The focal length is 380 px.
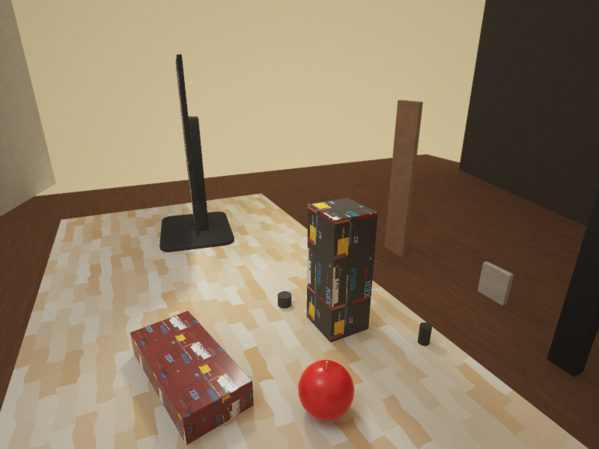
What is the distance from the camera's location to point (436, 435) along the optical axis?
1.387ft

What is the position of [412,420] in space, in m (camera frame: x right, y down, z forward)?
(0.130, 0.228, 0.440)

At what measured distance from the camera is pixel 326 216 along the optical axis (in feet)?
1.680

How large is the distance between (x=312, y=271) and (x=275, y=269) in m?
0.215

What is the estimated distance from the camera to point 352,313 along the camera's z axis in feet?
1.865

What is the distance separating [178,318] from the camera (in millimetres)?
559

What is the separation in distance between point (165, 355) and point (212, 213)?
0.614 metres

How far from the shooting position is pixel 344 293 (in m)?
0.546

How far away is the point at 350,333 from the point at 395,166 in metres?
2.289

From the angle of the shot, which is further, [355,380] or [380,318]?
[380,318]

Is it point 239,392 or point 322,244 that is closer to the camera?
point 239,392

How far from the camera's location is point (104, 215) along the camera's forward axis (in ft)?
3.537

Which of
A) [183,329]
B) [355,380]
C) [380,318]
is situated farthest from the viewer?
[380,318]

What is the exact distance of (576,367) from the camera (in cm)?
168.6

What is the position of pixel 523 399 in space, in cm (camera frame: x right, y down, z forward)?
(27.5, 21.6, 46.8)

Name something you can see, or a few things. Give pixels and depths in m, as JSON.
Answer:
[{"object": "box", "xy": [340, 266], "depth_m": 0.526}, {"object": "cap", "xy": [284, 299], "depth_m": 0.644}, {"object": "monitor", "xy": [183, 225], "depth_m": 0.977}]

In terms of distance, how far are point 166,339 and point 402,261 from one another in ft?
7.984

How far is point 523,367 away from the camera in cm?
176.9
